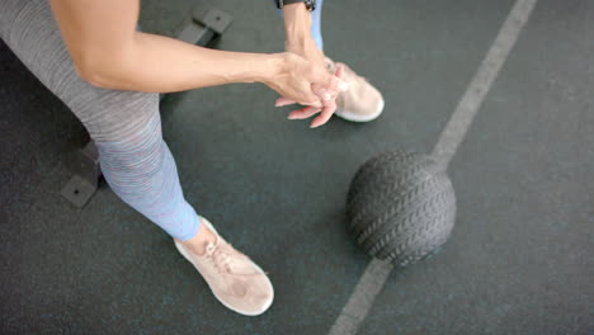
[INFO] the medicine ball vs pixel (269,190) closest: the medicine ball
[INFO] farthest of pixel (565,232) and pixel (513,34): pixel (513,34)
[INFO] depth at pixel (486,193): 1.48 m
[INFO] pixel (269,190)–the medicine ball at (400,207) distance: 0.39 m
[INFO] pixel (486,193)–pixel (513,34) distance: 0.52 m
